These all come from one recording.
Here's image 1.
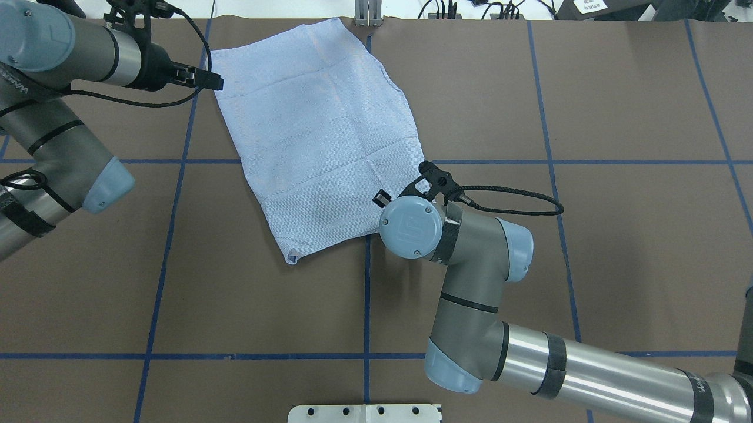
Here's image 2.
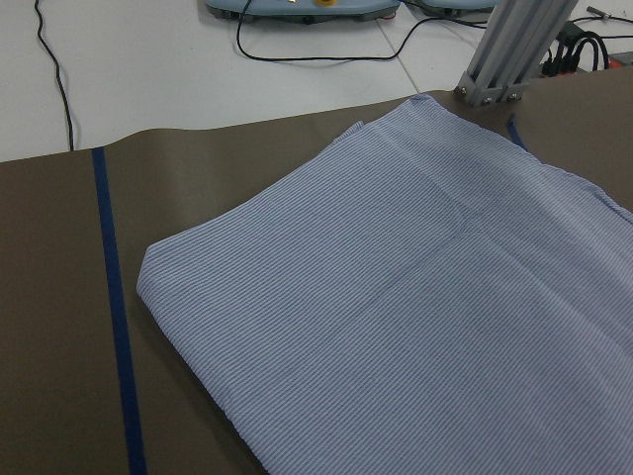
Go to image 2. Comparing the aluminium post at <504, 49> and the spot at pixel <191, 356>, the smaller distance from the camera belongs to the spot at pixel <191, 356>.
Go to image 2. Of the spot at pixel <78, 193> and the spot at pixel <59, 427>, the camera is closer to the spot at pixel <59, 427>.
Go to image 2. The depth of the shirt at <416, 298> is 36.5 centimeters.
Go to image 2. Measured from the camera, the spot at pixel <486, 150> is 45.4 centimeters away.
